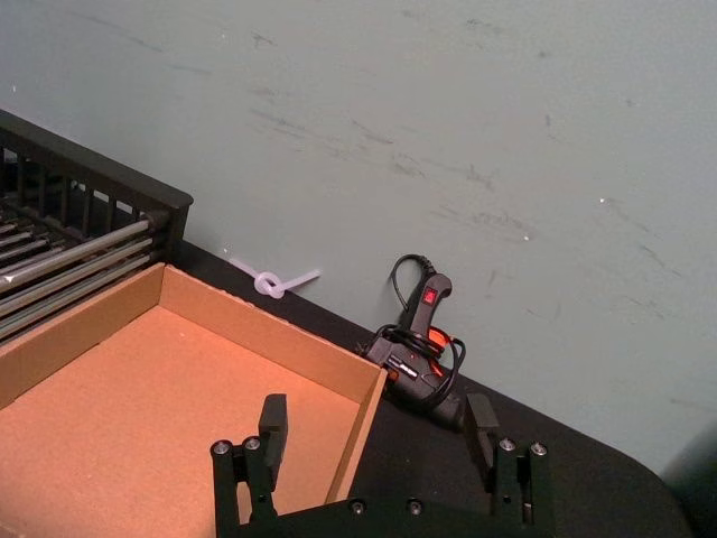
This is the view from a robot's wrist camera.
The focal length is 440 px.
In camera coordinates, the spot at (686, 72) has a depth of 299 mm.
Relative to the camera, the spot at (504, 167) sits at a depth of 354 mm.
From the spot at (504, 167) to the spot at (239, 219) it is 258 mm.
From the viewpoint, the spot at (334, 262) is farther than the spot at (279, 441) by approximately 273 mm.
